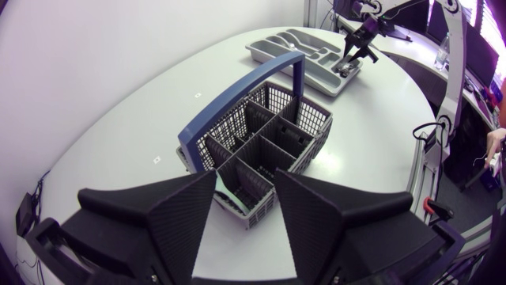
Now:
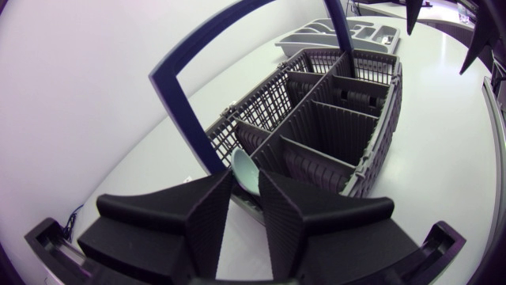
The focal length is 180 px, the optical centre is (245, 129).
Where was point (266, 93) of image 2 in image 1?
[230, 114]
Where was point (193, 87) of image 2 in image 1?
[161, 66]
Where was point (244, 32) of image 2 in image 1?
[220, 21]
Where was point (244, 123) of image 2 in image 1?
[213, 138]
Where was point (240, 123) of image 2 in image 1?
[210, 137]
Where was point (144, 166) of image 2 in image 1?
[113, 140]
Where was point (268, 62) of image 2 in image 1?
[235, 59]
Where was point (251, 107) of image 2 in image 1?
[218, 124]
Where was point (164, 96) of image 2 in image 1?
[188, 153]
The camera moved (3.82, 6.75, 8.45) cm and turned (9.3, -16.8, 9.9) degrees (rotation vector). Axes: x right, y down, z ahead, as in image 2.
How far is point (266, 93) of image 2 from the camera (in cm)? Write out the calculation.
Match in image 1: (230, 114)
Lens distortion: small
With the camera's turn undone = (230, 114) rotated by (-9.3, 16.8, -9.9) degrees = (283, 142)
Shift in y = 142 - 93 = 49 px
Pixels from centre = 142 - 129 = 13 px
Depth = (focal length * move down - pixels from centre * move ahead) / shift = (180 * 6.75 - 13 * 8.45) / 49 = (1215 - 109.85) / 49 = 1105.15 / 49 = 22.6 cm
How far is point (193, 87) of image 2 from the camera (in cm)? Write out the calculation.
Match in image 1: (161, 66)
Lens distortion: too large to triangulate
Depth ~ 67.4 cm
